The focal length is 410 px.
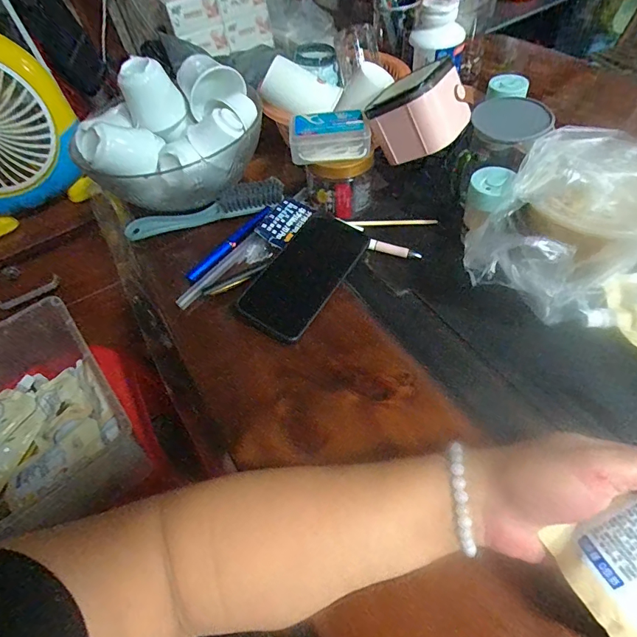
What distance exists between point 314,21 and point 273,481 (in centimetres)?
127.6

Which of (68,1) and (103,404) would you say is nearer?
(103,404)

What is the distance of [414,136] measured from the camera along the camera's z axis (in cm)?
43.9

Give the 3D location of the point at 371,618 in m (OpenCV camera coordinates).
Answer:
(0.035, 0.198, 0.272)

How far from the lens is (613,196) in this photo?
1.276ft

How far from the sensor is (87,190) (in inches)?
25.42

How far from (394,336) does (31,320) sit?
517 mm

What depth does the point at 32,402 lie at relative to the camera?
0.56m

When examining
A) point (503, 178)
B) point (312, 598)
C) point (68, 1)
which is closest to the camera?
point (312, 598)

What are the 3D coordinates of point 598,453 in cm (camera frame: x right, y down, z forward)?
(14.5, 7.0, 21.4)

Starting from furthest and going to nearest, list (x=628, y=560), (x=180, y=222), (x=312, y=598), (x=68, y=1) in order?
1. (x=68, y=1)
2. (x=180, y=222)
3. (x=312, y=598)
4. (x=628, y=560)

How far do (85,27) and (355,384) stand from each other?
1235 mm

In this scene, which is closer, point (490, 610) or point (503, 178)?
point (490, 610)

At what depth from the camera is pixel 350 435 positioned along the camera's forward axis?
344 millimetres

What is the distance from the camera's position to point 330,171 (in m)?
0.49

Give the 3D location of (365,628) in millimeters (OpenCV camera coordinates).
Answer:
(31, 202, 269)

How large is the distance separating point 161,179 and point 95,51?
91.2 cm

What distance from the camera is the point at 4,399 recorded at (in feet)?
1.83

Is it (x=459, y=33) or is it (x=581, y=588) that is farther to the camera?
(x=459, y=33)

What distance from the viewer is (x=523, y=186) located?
397mm

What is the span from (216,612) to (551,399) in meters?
0.31

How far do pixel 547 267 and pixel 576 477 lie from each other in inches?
8.08

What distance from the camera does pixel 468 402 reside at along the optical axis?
1.180 feet
